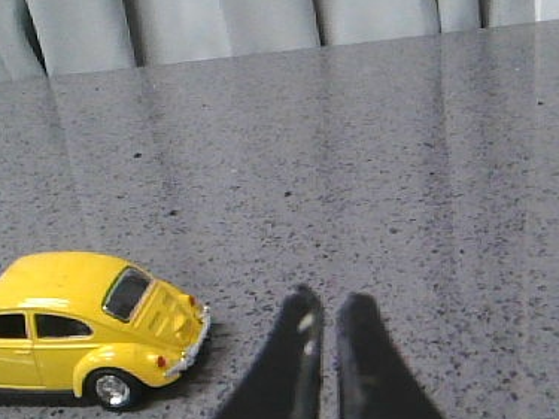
Estimate how far from the lens the spot at (516,376) is.
Answer: The z-distance from the camera to the spot at (516,376) is 244 mm.
If you measured straight from the spot at (203,32) to the spot at (40,166) with a ruler, what would you get?
Answer: Going straight from the spot at (203,32) to the spot at (40,166) covers 226 mm.
Estimate the camera's range to the spot at (203,32).
Answer: The spot at (203,32) appears at a camera distance of 635 mm.
